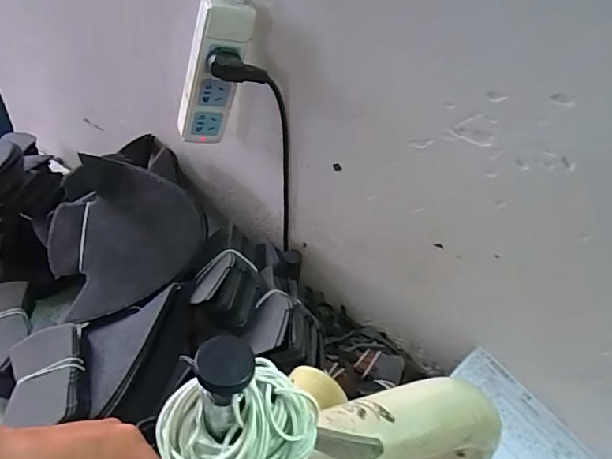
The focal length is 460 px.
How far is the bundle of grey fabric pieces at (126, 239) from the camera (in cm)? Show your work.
Edges: (87, 153), (87, 322)
True span ≈ 21.4 cm
Span in the image = 322 - 153 = 169 px
Distance = focal length × true span / span in the image = 460 × 21.4 / 169 = 58.2 cm
